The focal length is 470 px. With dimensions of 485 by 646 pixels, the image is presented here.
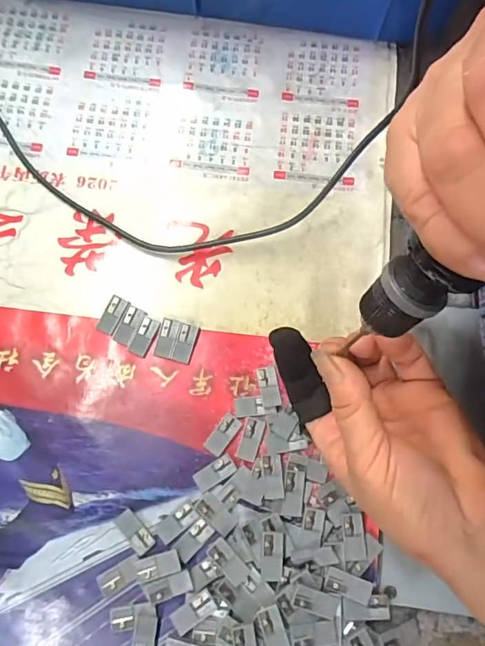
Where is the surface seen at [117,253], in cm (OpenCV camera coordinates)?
(-9.3, -5.2, 35.0)

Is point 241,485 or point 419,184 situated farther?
point 241,485

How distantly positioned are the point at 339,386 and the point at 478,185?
0.424ft

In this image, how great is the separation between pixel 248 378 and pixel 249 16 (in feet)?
0.973

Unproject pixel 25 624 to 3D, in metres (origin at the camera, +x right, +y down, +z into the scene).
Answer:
(-0.135, 0.187, 0.292)

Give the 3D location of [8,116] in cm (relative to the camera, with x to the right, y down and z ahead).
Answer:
(-18.7, -16.5, 37.6)

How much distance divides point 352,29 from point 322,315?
9.45 inches

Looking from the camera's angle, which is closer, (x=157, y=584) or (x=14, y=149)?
(x=157, y=584)

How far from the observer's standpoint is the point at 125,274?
1.133 feet

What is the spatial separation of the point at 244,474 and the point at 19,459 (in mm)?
150

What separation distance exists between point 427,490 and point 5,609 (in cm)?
26.6

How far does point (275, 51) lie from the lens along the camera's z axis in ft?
1.296

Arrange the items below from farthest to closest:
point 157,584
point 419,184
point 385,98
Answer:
point 385,98 > point 157,584 > point 419,184

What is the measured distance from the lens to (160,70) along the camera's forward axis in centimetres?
39.0

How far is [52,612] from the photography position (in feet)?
0.964

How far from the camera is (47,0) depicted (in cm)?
39.7

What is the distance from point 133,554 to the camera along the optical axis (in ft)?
0.980

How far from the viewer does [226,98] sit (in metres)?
0.382

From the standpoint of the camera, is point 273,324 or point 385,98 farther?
point 385,98

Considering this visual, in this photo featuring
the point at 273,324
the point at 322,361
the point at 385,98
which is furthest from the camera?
the point at 385,98

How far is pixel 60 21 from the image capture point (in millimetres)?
399

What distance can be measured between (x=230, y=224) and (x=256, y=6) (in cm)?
17.6

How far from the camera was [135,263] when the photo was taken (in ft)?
1.144
